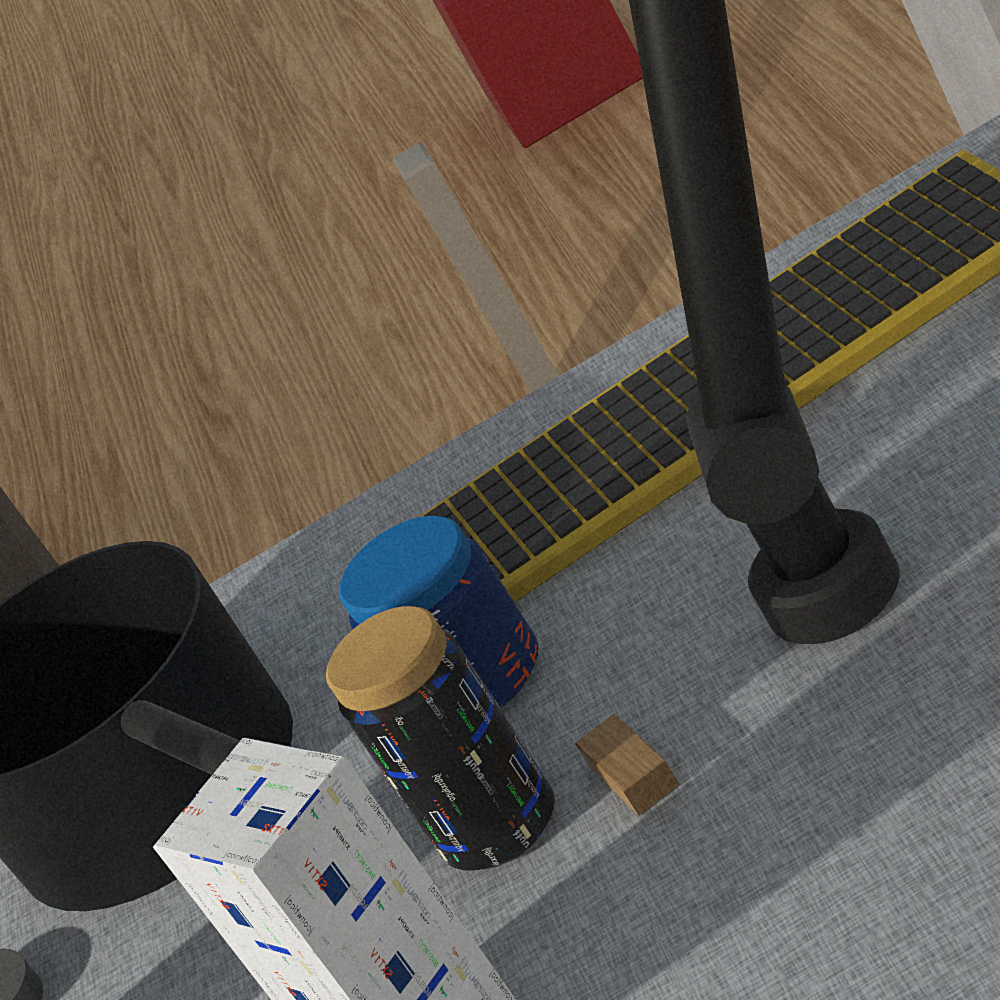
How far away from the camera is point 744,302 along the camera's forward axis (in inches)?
54.12

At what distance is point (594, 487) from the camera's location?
5.501ft

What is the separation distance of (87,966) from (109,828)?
0.081 meters

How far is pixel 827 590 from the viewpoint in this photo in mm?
1455

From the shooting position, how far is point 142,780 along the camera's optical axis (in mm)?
1558

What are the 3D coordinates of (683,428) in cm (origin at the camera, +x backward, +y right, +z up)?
(-167.4, 11.2, 4.4)

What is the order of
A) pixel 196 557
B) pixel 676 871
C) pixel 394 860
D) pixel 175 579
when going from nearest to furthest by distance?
pixel 394 860
pixel 676 871
pixel 175 579
pixel 196 557

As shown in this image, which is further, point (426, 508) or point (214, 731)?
point (426, 508)

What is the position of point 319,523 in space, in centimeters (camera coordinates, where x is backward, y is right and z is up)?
(-182.9, -12.0, -1.6)

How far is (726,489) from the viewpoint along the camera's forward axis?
142.0cm

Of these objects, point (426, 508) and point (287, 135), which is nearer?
point (426, 508)

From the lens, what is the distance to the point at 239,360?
3.672 m

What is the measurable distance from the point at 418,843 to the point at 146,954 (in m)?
0.174

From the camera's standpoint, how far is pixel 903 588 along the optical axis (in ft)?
4.861

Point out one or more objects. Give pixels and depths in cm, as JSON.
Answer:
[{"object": "pot", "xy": [121, 768], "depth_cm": 155.0}, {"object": "block", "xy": [627, 764], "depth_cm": 144.4}]

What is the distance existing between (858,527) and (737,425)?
114 mm

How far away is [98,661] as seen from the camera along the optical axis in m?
1.737

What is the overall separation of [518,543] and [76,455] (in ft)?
6.891
